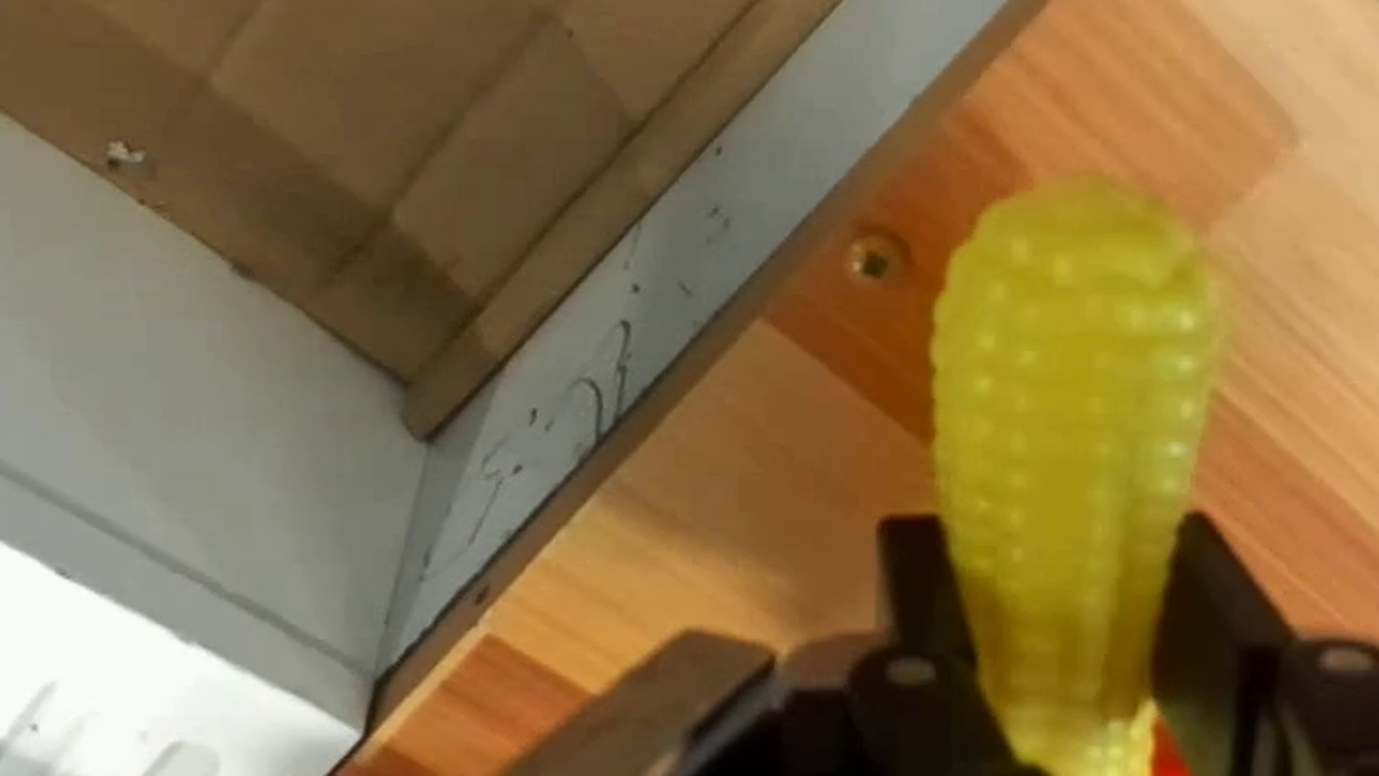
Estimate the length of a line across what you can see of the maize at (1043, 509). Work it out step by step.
Actual size ~ 2.7 cm
Edge pixels: (936, 490), (1177, 533)
Apparent size = sqrt((1177 - 936)**2 + (533 - 490)**2) = 245 px
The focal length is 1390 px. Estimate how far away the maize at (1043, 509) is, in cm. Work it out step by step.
Distance = focal length * actual size / apparent size = 1390 * 2.7 / 245 = 15.3 cm
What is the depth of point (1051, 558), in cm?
14.9
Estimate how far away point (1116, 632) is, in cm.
15.5
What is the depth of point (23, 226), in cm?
22.9
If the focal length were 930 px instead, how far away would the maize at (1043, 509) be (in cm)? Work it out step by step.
Distance = focal length * actual size / apparent size = 930 * 2.7 / 245 = 10.2 cm
